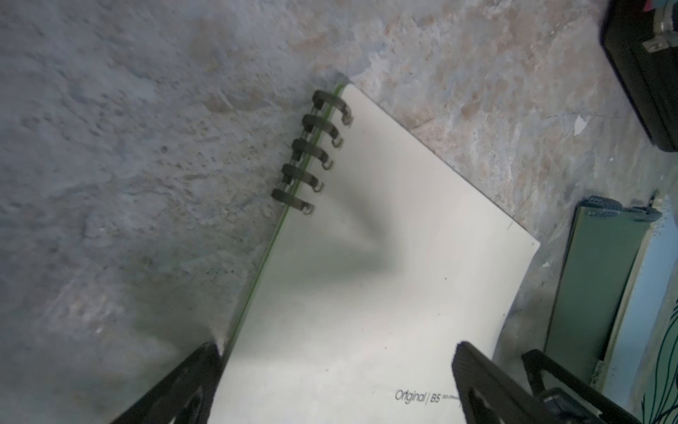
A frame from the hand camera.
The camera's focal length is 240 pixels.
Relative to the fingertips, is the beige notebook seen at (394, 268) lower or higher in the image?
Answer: higher
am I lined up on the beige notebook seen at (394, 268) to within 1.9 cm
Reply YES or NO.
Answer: NO
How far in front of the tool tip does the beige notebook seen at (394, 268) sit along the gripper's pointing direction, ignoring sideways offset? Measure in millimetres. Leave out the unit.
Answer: 43
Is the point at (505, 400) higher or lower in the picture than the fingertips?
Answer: lower
